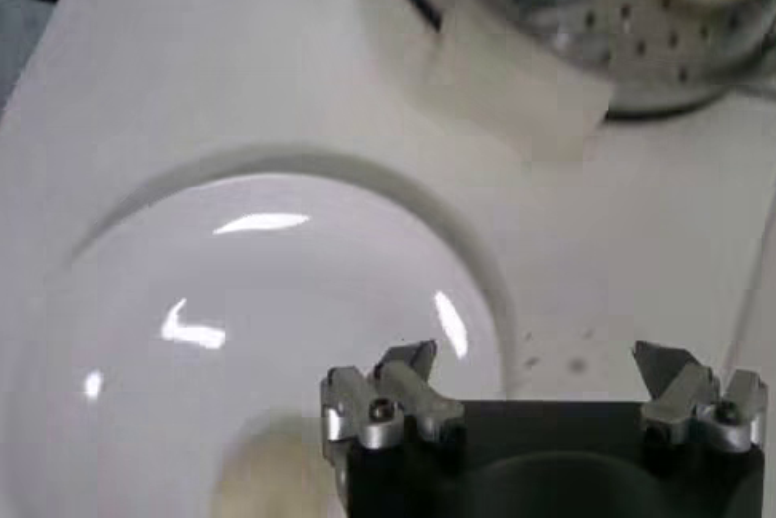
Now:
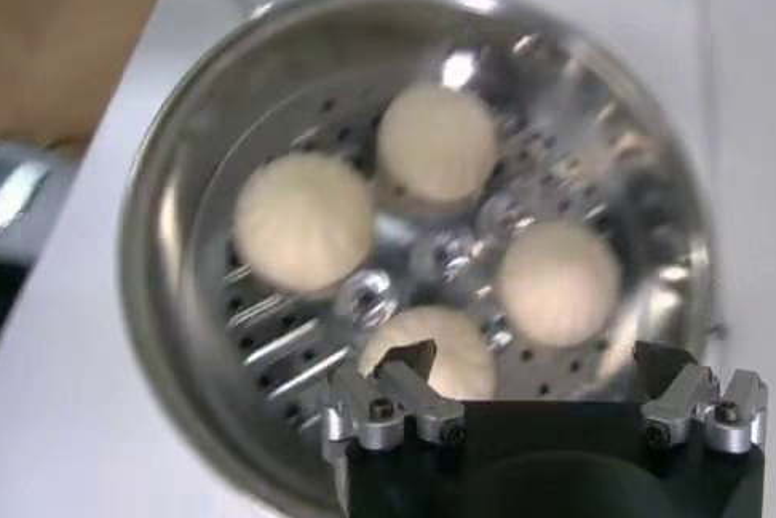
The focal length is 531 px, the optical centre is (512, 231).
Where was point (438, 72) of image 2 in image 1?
out of view
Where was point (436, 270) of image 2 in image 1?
out of view
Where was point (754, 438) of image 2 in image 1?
on the gripper
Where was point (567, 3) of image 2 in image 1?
out of view
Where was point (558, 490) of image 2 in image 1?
on the gripper
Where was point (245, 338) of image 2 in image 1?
out of view
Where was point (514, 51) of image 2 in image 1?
out of view
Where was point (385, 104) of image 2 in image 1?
out of view
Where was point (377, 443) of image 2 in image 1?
on the gripper
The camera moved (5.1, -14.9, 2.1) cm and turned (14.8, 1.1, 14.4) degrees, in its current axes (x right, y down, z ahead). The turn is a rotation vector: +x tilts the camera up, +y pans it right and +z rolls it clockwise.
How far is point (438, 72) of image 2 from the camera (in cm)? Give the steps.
Match in image 1: out of view, so can't triangulate
Depth by eye: about 36.9 cm
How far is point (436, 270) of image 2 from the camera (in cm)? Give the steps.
Match in image 1: out of view, so can't triangulate
Depth by eye: about 32.9 cm
